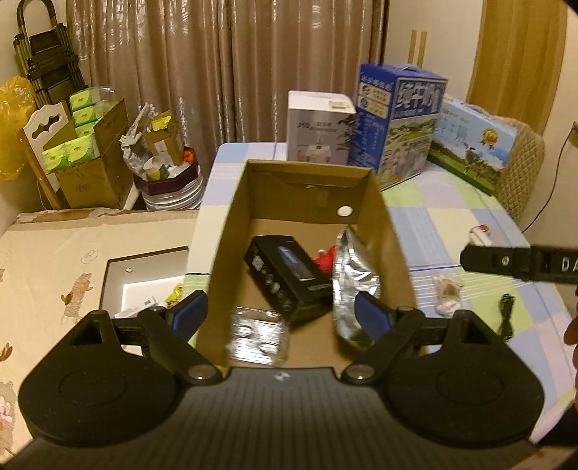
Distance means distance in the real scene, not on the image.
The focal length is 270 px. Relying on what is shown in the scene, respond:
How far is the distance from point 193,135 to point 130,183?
632mm

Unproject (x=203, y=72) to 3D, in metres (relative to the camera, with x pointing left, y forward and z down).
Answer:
(0.463, 1.343, -0.915)

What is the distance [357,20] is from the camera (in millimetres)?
1088

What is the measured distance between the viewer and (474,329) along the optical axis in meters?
0.07

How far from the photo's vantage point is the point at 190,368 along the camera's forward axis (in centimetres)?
6.0

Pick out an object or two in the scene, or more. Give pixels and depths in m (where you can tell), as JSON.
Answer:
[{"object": "pale blue case", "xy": [473, 145], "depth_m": 0.595}, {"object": "small packet", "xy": [448, 297], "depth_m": 0.370}, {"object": "silver foil bag", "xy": [352, 282], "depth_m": 0.345}, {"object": "clear packet", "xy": [258, 334]}, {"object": "blue milk case", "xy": [401, 116], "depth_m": 0.474}, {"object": "open cardboard box", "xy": [311, 174], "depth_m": 0.445}]

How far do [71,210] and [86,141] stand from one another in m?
0.38

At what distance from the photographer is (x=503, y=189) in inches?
31.48

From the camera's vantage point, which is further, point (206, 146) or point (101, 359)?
point (206, 146)

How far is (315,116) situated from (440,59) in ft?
2.33

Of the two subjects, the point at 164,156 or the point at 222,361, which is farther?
the point at 164,156

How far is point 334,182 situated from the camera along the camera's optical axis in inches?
17.76

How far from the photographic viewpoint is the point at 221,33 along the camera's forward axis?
3.719 feet

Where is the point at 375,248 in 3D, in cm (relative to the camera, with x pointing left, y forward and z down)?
(-14.2, 39.6, 3.0)

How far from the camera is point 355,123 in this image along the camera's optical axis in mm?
537

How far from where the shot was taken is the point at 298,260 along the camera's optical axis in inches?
15.14

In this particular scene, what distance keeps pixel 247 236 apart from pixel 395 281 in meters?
0.27

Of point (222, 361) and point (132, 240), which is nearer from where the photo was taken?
point (222, 361)
